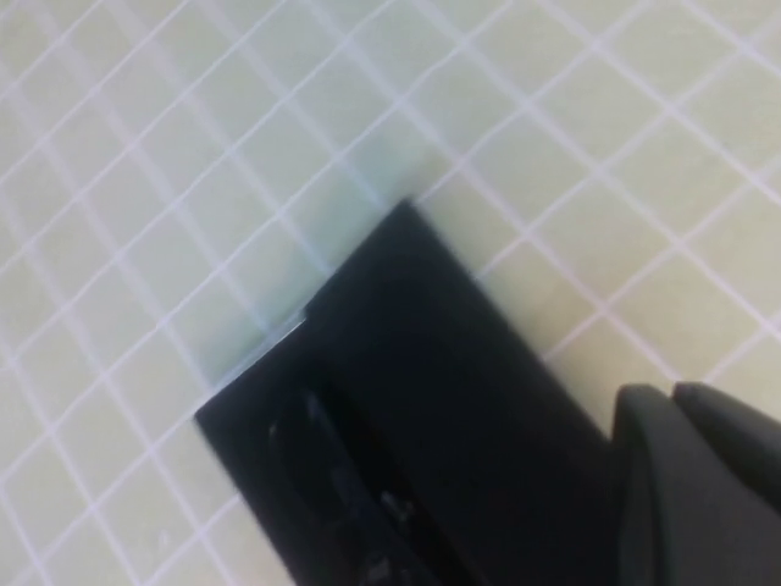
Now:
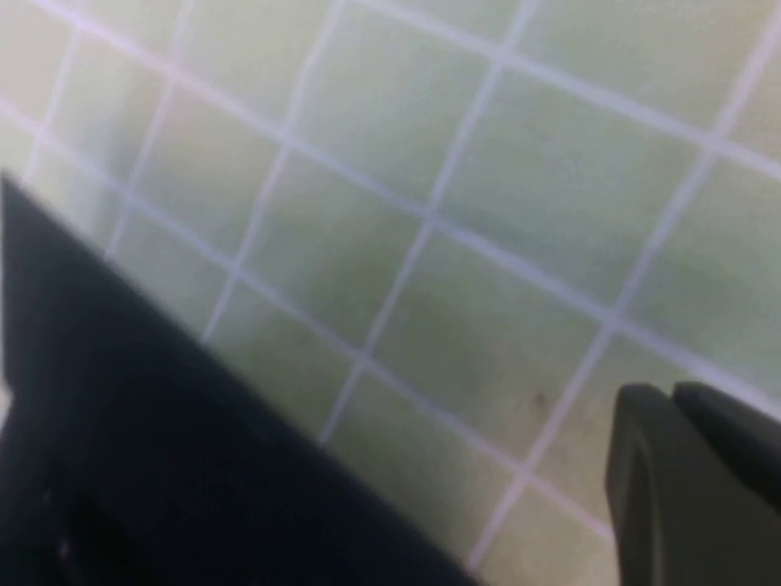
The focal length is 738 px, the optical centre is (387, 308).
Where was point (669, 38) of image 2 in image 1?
[751, 255]
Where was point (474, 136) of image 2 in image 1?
[624, 264]
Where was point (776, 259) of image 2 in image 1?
[780, 385]
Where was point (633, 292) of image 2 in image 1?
[699, 379]
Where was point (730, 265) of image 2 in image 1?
[756, 381]
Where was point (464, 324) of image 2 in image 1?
[587, 368]
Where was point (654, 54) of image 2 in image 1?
[741, 260]
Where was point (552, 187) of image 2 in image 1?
[665, 309]
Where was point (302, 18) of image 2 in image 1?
[533, 156]
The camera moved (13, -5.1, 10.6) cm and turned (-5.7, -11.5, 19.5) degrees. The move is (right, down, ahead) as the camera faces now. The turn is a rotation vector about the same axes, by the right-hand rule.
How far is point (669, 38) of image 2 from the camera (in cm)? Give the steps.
Same point in image 1: (751, 255)
Lens distortion: small
Corrected for the turn = (751, 255) rotated by (5.7, 11.5, -19.5) degrees = (906, 5)
Shift in x = 906 − 669 = 237 px
Pixels from centre = 906 − 387 = 519 px
Depth = (focal length × move right − pixels from centre × move ahead) ÷ shift = (738 × 13 − 519 × 10.6) ÷ 237 = (9594 − 5501.4) ÷ 237 = 4092.6 ÷ 237 = 17.3 cm
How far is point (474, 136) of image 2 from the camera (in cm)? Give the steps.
Same point in image 1: (624, 264)
Lens distortion: small
Corrected for the turn = (624, 264) rotated by (5.7, 11.5, -19.5) degrees = (758, 72)
Shift in x = 758 − 474 = 284 px
Pixels from centre = 758 − 387 = 371 px
Depth = (focal length × move right − pixels from centre × move ahead) ÷ shift = (738 × 13 − 371 × 10.6) ÷ 284 = (9594 − 3932.6) ÷ 284 = 5661.4 ÷ 284 = 19.9 cm
